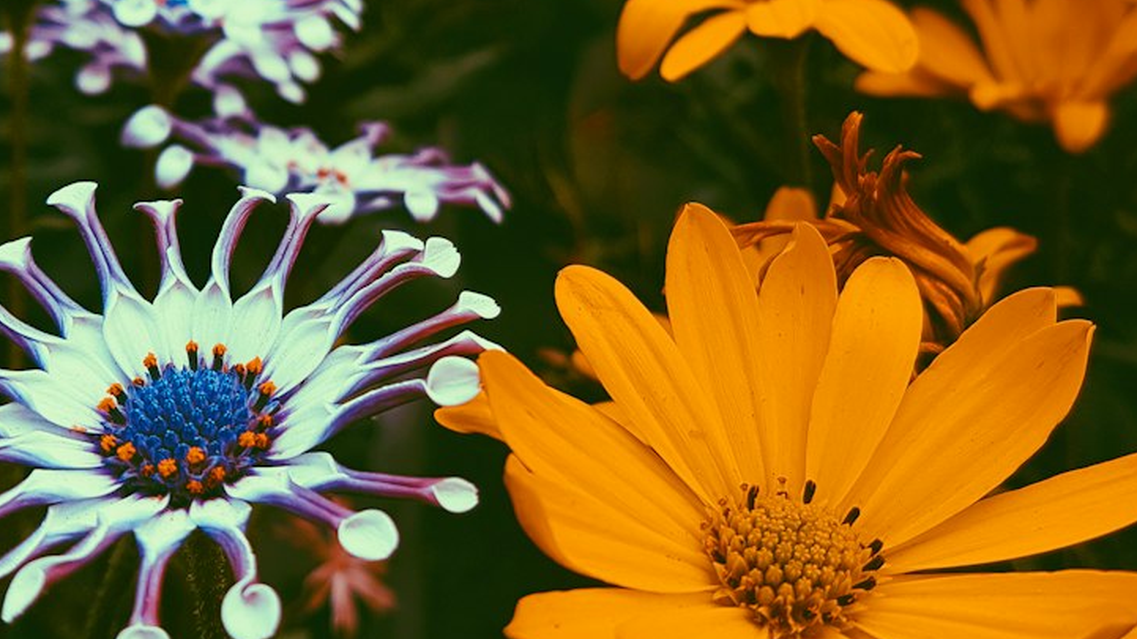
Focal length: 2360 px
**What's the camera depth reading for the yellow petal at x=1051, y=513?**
The camera is 19.7 cm from the yellow petal at x=1051, y=513.

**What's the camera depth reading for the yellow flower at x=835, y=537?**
The camera is 20.1 cm from the yellow flower at x=835, y=537.

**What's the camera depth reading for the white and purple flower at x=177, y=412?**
The camera is 19.2 cm from the white and purple flower at x=177, y=412.

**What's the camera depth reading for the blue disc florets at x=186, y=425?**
The camera is 19.1 cm from the blue disc florets at x=186, y=425.

